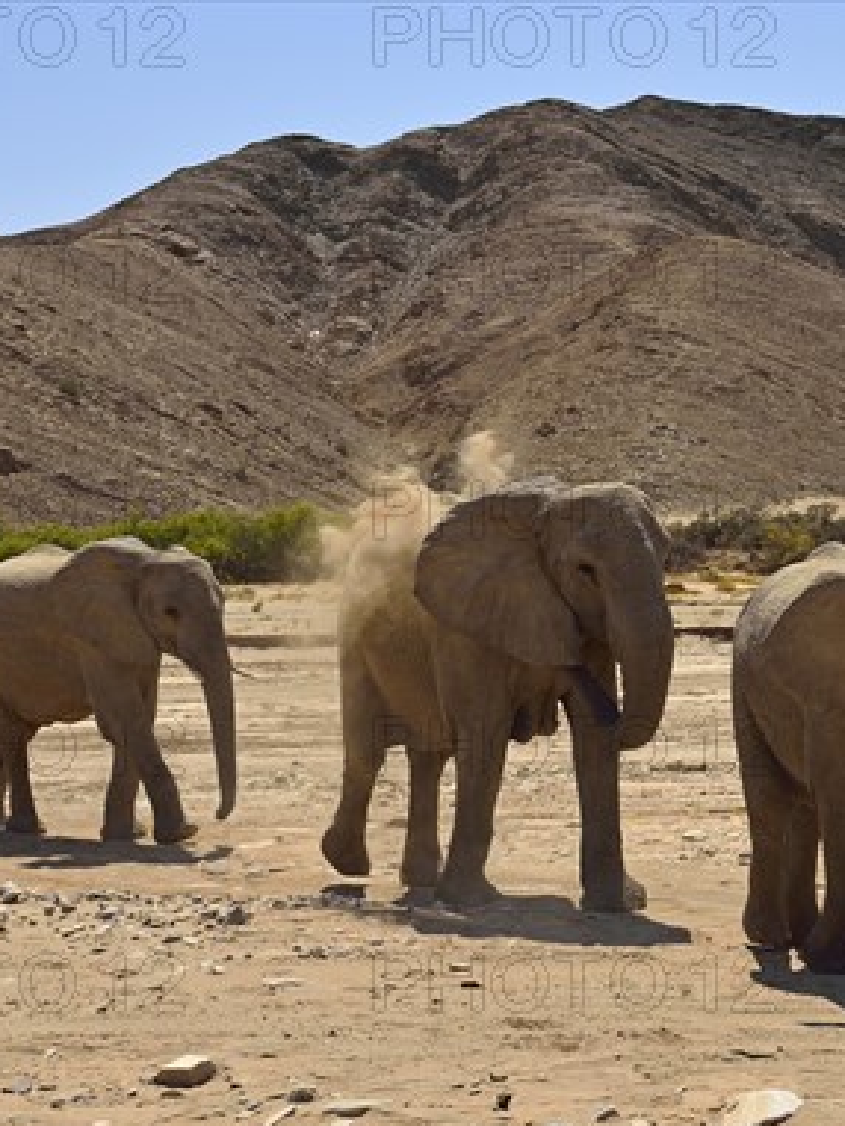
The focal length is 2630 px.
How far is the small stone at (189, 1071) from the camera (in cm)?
1026.6
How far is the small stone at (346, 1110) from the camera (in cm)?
971.9
